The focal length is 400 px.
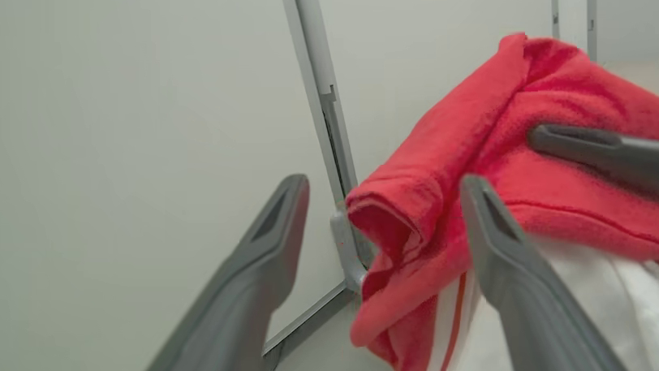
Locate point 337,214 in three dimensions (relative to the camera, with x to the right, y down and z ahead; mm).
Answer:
(19, 61, 861)

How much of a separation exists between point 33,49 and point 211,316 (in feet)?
1.953

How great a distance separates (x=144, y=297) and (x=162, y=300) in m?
0.030

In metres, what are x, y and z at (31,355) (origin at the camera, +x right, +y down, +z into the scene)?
(-0.392, 0.224, 0.592)

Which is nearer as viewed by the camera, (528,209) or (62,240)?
(528,209)

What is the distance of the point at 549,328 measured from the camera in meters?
0.061

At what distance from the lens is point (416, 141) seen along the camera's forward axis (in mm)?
161

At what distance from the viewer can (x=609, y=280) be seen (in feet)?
0.391

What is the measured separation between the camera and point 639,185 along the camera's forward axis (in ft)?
0.402

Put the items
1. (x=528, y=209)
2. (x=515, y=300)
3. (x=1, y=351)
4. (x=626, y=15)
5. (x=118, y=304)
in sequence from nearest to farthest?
1. (x=515, y=300)
2. (x=528, y=209)
3. (x=1, y=351)
4. (x=118, y=304)
5. (x=626, y=15)

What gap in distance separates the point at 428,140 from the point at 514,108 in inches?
1.56

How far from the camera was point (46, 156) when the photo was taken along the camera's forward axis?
1.831 ft

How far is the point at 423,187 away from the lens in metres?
0.136

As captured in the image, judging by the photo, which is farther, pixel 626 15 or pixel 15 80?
pixel 626 15

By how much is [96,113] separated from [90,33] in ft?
0.342

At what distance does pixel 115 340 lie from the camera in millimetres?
655

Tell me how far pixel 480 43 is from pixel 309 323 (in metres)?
0.880

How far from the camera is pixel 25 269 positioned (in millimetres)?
570

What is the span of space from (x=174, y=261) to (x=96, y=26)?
1.181ft

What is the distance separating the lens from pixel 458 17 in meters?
0.999

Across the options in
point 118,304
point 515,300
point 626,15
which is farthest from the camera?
point 626,15

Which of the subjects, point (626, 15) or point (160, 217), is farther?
point (626, 15)

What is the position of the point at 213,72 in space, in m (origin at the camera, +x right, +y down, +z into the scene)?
(-0.182, -0.182, 0.662)
